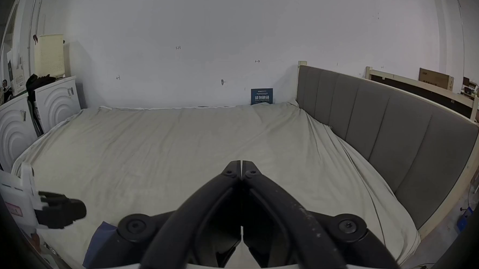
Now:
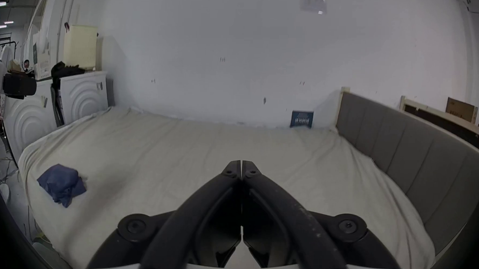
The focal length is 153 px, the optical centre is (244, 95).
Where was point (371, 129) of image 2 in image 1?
[326, 97]
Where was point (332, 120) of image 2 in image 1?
[292, 94]
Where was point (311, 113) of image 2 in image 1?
[271, 89]
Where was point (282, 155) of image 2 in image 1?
[237, 130]
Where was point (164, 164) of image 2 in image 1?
[127, 150]
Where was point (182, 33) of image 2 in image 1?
[139, 27]
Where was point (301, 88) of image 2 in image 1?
[257, 66]
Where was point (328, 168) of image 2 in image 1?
[282, 138]
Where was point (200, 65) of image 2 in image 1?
[158, 56]
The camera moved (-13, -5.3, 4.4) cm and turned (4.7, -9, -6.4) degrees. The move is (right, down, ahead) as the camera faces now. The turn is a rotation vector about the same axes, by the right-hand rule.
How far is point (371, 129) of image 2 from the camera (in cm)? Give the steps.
In image 1: (326, 97)
Lens distortion: too large to triangulate
Depth by eye ~ 59.8 cm
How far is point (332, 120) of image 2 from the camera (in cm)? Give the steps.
In image 1: (292, 94)
Lens distortion: too large to triangulate
Depth by eye ~ 111.8 cm
